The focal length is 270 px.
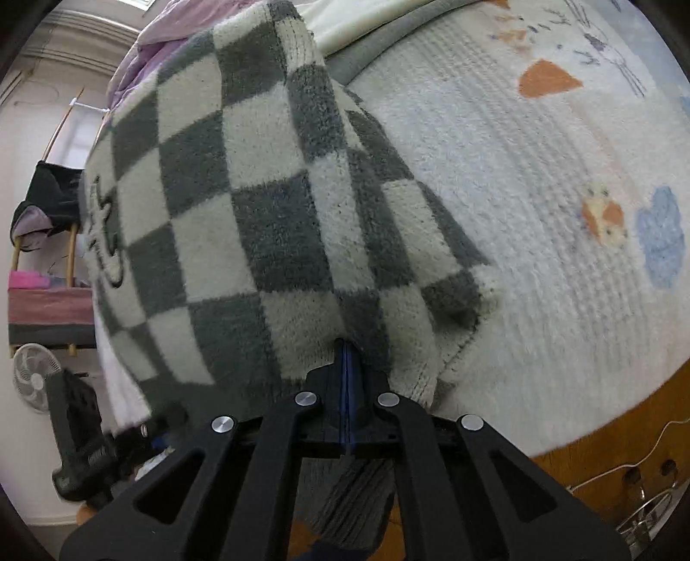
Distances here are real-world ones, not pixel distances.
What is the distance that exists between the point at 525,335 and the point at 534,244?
0.187 feet

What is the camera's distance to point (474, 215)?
0.152 metres

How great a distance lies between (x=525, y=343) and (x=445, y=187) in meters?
0.114

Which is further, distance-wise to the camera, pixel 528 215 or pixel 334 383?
pixel 528 215

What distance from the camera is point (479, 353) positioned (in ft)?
0.485

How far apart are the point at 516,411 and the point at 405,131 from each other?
0.212 meters

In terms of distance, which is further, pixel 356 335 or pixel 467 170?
pixel 467 170

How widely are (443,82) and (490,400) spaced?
0.766ft

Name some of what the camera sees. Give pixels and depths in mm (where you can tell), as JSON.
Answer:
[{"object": "checkered sweater", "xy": [259, 207]}, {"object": "bed", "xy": [539, 216], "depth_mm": 131}]

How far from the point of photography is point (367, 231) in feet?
0.354

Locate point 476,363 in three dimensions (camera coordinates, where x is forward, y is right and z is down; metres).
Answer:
(0.149, 0.082, 0.051)

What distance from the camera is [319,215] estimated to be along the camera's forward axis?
4.41 inches

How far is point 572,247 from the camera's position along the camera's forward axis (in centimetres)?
12.1

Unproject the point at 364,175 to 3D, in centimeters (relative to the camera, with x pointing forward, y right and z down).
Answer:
(10.5, 0.8, -4.4)

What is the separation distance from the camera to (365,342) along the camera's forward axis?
118mm

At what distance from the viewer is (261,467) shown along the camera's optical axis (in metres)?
0.050

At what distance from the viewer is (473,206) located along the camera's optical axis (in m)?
0.152
